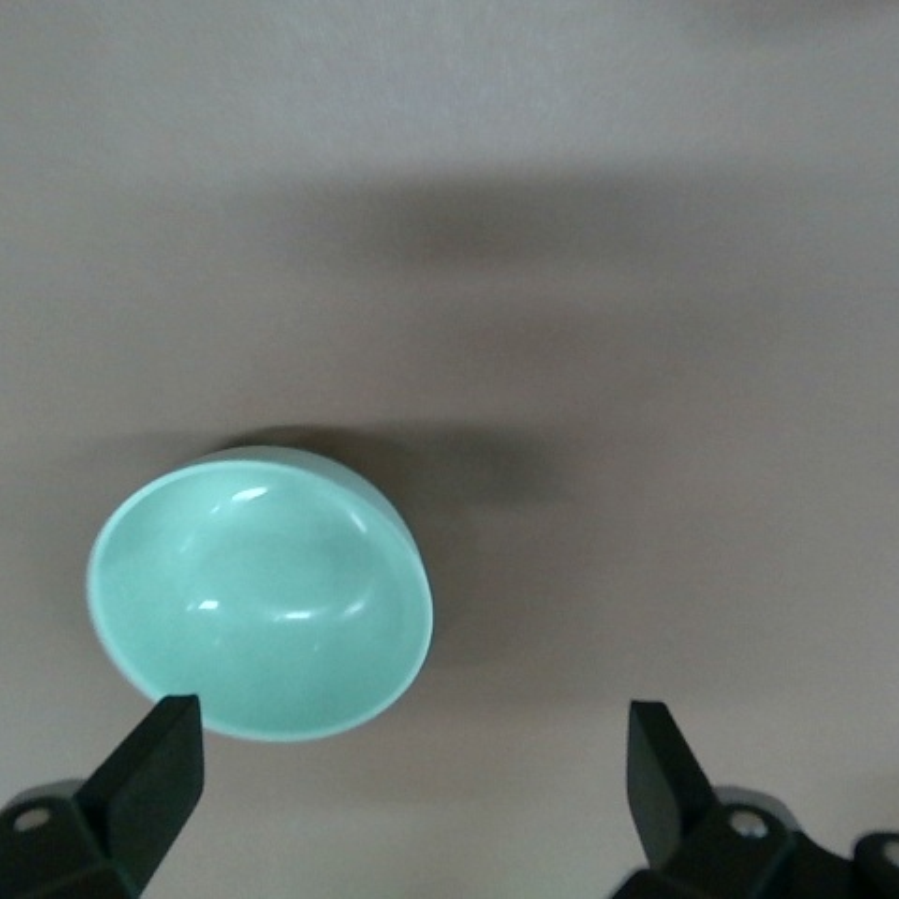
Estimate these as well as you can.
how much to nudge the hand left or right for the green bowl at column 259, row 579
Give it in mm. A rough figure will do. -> left 85
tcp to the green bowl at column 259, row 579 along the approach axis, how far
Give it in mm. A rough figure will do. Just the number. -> 172
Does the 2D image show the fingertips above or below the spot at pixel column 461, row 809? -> above
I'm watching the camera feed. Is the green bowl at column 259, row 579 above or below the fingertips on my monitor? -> above
